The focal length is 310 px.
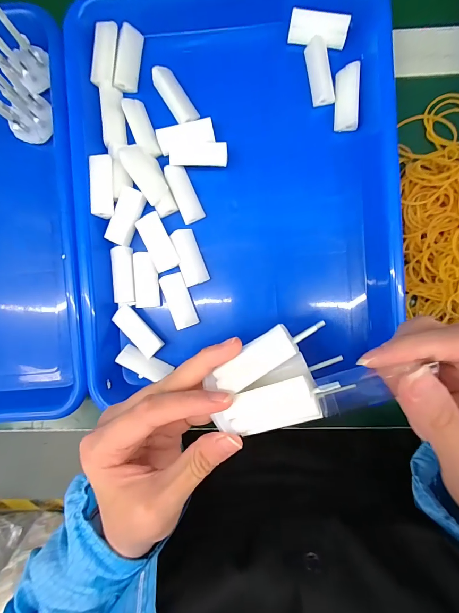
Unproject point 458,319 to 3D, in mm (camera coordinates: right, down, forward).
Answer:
(187, 10, 254)

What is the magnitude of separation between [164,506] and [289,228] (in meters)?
0.217

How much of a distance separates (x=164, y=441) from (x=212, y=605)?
0.087 meters

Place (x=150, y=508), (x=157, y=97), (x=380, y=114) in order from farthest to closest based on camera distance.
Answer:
(x=157, y=97) > (x=380, y=114) > (x=150, y=508)

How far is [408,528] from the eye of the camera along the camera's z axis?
20.3 centimetres

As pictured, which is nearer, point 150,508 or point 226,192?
point 150,508

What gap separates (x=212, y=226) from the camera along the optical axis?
10.32 inches

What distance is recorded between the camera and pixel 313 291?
267 mm

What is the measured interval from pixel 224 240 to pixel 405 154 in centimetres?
17.0

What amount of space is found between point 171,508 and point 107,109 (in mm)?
286

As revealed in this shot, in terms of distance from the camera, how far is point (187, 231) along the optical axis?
0.852ft

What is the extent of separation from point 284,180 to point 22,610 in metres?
0.426

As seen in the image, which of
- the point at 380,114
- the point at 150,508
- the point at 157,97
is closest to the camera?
the point at 150,508

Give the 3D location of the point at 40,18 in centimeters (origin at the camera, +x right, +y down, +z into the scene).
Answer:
(-14.9, -22.6, 24.5)

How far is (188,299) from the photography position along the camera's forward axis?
0.261 m

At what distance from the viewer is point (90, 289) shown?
245 mm

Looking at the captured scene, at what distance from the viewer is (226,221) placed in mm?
263

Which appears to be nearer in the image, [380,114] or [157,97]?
[380,114]

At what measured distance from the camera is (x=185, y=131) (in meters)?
0.248

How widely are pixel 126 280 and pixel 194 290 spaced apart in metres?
0.057

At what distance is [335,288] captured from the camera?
264mm

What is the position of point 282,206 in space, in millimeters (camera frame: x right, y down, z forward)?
(45, -85, 266)

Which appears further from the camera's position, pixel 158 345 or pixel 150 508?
pixel 158 345
